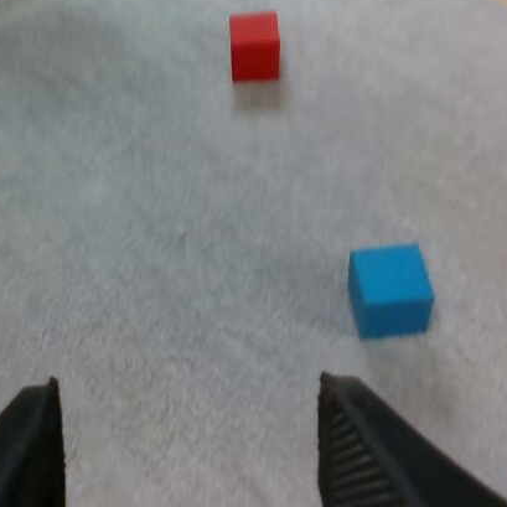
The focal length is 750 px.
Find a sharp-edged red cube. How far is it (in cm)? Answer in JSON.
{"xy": [255, 30], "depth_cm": 61.6}
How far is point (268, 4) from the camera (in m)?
0.70
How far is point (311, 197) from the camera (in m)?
0.55
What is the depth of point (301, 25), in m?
0.68
